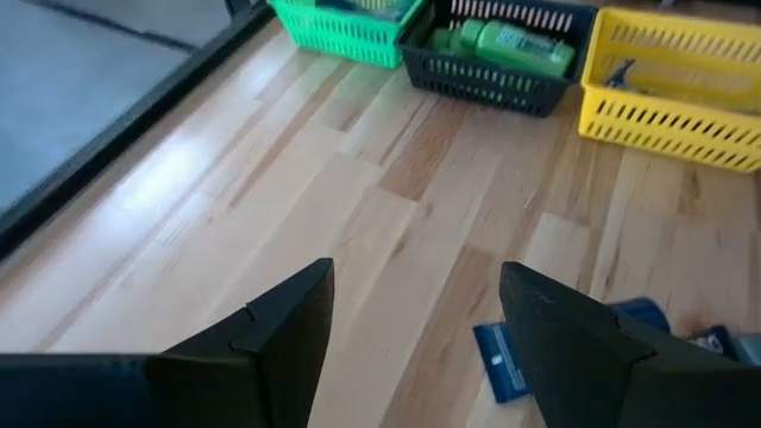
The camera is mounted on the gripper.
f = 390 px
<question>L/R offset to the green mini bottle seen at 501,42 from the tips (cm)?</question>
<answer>Right by 9.2 cm.</answer>
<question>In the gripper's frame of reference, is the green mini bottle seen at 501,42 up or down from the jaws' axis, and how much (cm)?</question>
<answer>Up by 8.5 cm.</answer>
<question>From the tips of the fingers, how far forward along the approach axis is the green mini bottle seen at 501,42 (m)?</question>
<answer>About 0.270 m.</answer>
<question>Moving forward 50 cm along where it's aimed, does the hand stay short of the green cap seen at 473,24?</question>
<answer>Nope.</answer>
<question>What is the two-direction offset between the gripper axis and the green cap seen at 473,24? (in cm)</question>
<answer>Right by 7.2 cm and up by 10.2 cm.</answer>
